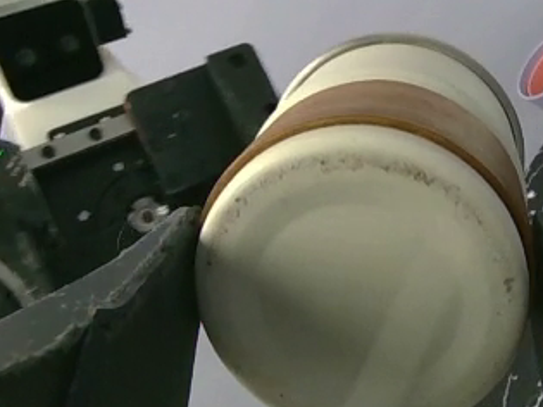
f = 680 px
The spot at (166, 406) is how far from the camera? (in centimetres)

11.2 centimetres.

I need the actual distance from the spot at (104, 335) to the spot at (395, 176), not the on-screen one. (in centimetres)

5.3 centimetres.

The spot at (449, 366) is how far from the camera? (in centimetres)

12.7 centimetres.

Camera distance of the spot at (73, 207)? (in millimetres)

300 millimetres.

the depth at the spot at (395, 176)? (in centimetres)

11.6 centimetres.

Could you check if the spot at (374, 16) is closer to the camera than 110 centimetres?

Yep.

